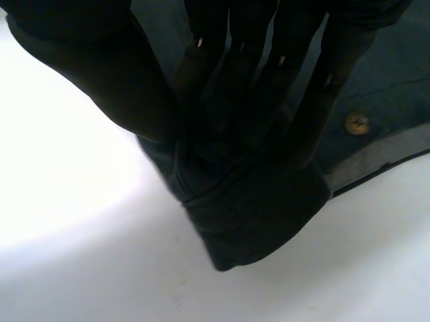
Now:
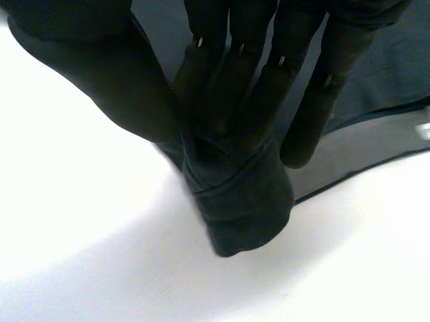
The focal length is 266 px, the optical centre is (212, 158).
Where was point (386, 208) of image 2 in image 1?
out of view
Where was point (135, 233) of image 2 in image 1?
[142, 238]
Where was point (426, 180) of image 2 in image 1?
out of view
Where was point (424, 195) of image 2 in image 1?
out of view
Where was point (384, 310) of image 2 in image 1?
out of view
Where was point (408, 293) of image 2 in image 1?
out of view
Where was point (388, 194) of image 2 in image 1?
out of view
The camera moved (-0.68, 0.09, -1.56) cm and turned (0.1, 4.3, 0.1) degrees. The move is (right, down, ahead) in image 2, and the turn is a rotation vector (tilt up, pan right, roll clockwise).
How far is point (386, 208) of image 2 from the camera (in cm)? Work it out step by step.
Same point in image 1: out of view, so can't triangulate
Depth by eye ≈ 23.2 cm
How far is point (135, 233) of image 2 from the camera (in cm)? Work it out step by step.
Same point in image 1: (142, 238)
Lens distortion: small
Corrected for the turn = (142, 238) rotated by (-0.1, -4.3, -0.1) degrees = (120, 241)
Parallax in x = 120 − 135 = -15 px
Pixels from centre = 120 − 212 = -92 px
Depth = (focal length × move right − pixels from centre × move ahead) / parallax = (266 × (-0.68) − (-92) × (-1.56)) / (-15) = (-180.88 − 143.52) / (-15) = -324.4 / (-15) = 21.6 cm
